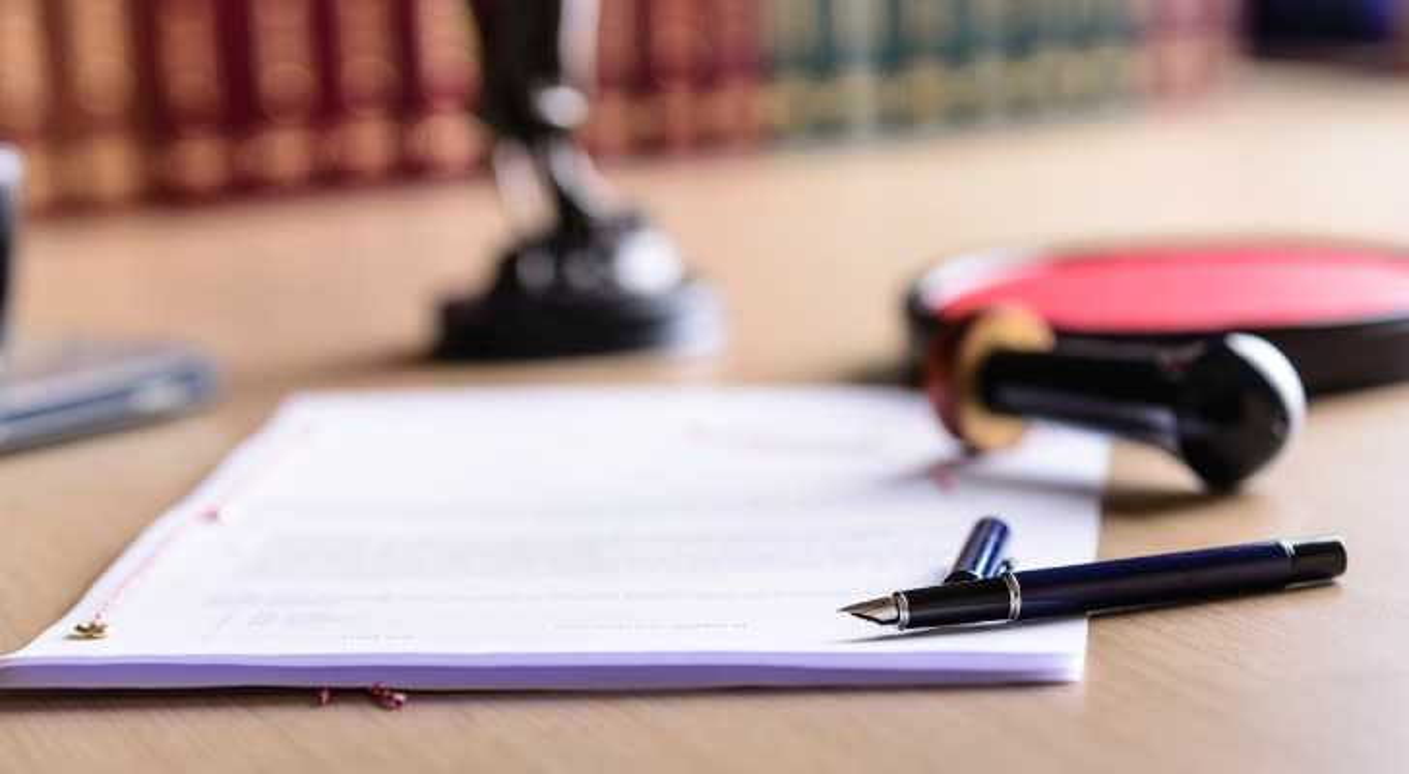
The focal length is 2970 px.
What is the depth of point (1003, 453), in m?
0.794
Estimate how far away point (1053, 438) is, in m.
0.808
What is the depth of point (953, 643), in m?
0.628
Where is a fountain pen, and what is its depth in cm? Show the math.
Position in the image: (1111, 585)
Endpoints: (844, 612), (1344, 558)
Apparent size = √((1344 − 844)² + (612 − 558)²) = 503 px
Physical size ≈ 11.0 cm
Depth = focal length × physical size / apparent size = 2970 × 11.0 / 503 = 65.0 cm
